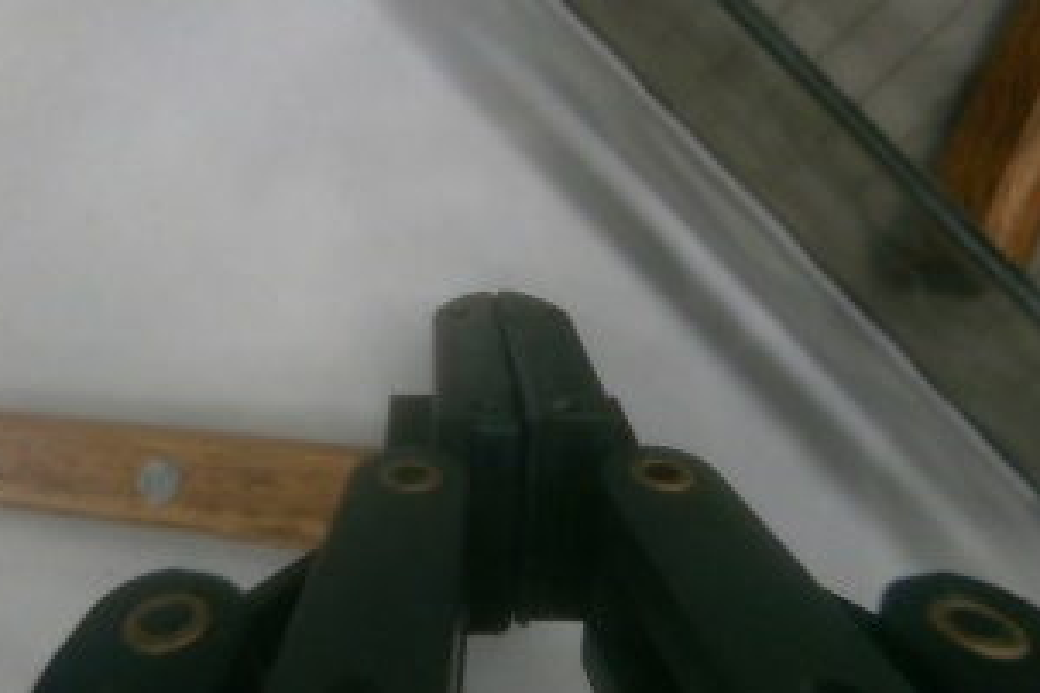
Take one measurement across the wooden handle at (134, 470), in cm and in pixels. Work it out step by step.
Physical size ≈ 1.4 cm
Opposite edges: (128, 524), (140, 426)
Size in pixels = √((140 - 128)² + (524 - 426)²) = 99 px
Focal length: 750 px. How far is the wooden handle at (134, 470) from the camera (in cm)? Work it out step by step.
Distance = focal length × physical size / size in pixels = 750 × 1.4 / 99 = 10.6 cm
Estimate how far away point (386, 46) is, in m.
0.13
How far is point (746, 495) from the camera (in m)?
0.12
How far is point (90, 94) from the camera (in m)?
0.13
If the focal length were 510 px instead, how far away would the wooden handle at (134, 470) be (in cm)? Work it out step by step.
Distance = focal length × physical size / size in pixels = 510 × 1.4 / 99 = 7.2 cm
